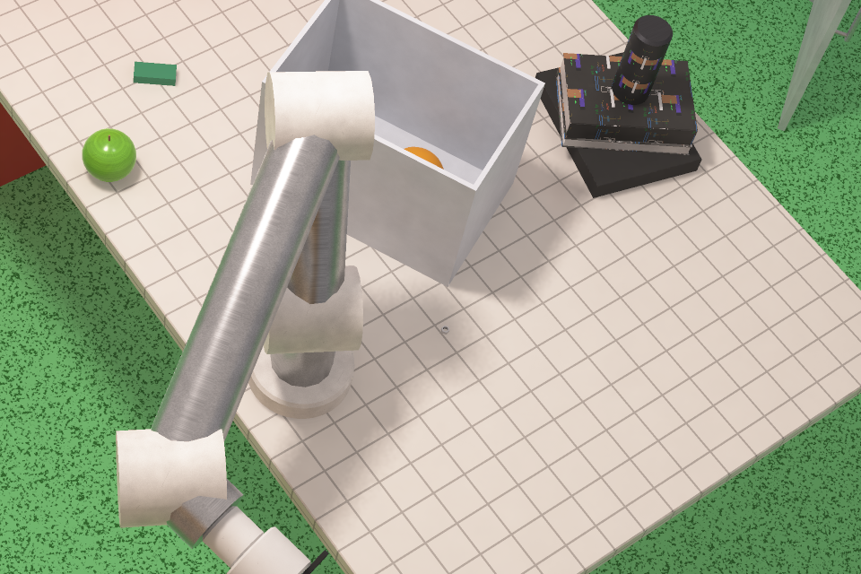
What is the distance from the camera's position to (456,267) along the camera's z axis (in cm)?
238.4

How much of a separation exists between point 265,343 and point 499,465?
339 mm

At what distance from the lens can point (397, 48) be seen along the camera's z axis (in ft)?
7.875

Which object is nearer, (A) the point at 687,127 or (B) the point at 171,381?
(B) the point at 171,381

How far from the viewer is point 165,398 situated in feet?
6.351

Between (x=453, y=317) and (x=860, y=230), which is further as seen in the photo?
(x=860, y=230)

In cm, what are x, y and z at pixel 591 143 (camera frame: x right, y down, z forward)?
(22.2, -19.7, 251.6)

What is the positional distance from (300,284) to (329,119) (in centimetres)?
21.8

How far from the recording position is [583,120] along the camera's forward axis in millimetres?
2481

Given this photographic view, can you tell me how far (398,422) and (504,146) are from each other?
36.8cm

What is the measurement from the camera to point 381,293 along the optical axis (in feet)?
7.808

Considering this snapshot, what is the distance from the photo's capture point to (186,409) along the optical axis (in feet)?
6.280

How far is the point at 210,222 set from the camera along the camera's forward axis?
239.9 cm

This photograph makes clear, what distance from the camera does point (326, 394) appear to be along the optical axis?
2248 millimetres

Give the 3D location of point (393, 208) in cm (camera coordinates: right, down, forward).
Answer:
(-4.7, -10.0, 232.6)

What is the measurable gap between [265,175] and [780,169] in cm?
168.4

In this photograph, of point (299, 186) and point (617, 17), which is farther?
point (617, 17)
